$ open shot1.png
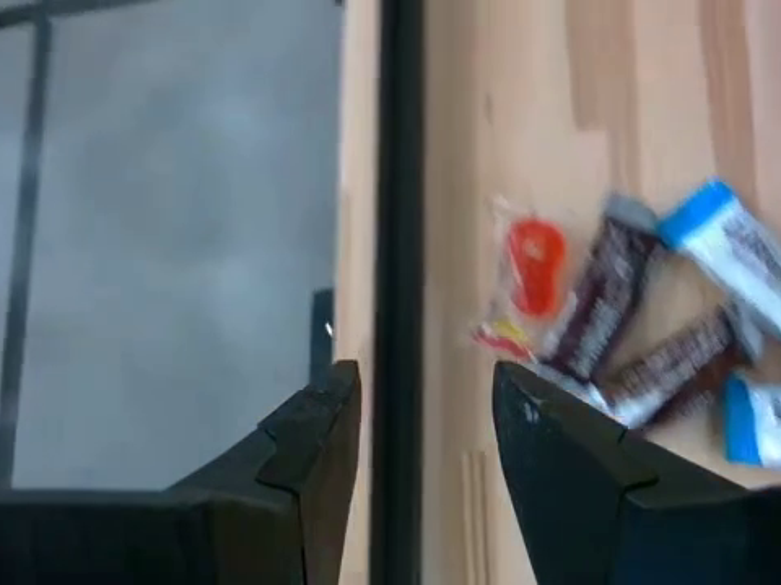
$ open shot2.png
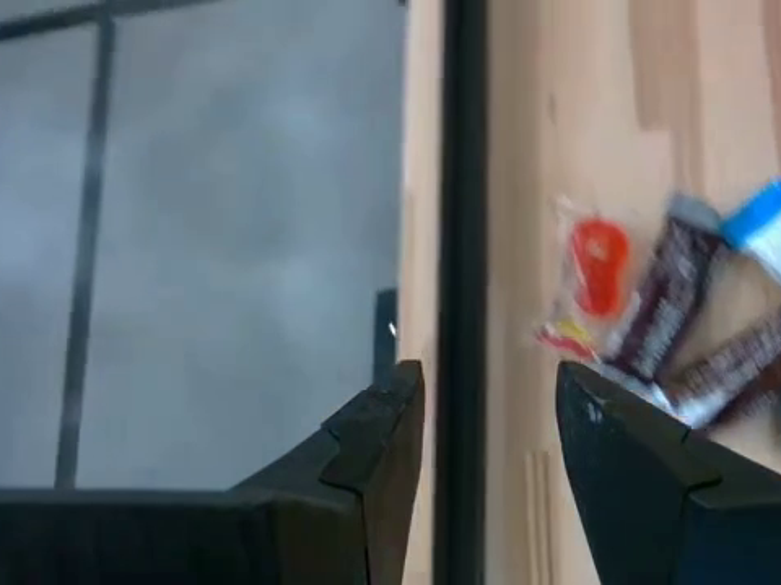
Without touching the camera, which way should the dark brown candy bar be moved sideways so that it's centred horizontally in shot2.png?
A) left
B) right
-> A
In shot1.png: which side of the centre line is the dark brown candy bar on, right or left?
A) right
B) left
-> A
